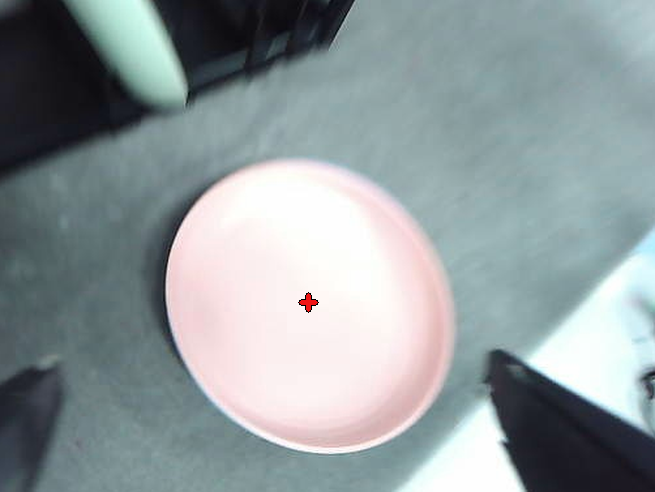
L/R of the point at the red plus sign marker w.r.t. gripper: right
